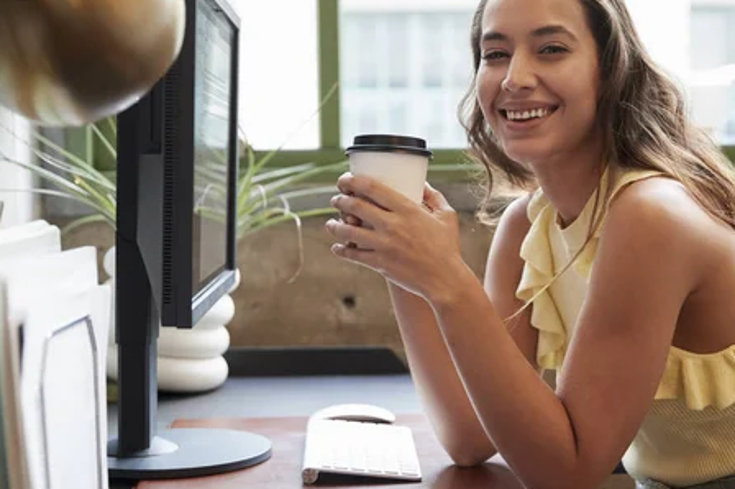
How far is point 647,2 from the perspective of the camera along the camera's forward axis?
2.49m

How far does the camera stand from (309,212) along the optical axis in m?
2.17

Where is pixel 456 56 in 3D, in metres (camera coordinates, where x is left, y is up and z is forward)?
(-0.21, 0.43, 2.62)

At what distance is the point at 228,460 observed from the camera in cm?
128

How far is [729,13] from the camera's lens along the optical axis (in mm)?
2578

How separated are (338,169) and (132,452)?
1223 mm

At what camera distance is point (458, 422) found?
1.34 metres

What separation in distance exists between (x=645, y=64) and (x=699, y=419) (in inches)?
17.5

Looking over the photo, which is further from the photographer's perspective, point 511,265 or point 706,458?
point 511,265

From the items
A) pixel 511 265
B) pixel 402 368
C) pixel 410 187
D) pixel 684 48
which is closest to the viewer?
pixel 410 187

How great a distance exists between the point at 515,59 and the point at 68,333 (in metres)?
0.74

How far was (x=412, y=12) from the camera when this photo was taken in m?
2.57

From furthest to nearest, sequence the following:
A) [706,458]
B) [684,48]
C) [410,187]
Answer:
[684,48] → [706,458] → [410,187]

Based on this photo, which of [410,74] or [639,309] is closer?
[639,309]

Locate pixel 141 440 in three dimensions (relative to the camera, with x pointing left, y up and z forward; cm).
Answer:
(25, -22, 129)

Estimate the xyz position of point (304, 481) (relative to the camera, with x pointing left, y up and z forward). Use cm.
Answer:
(7, -25, 122)

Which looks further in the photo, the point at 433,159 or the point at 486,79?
the point at 433,159

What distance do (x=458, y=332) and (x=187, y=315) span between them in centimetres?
28

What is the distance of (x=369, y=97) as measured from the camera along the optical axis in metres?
2.59

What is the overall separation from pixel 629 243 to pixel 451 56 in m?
1.45

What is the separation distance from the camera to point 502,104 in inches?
55.6

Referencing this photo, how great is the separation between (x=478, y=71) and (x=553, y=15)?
0.46 feet

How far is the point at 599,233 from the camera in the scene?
1.43 meters
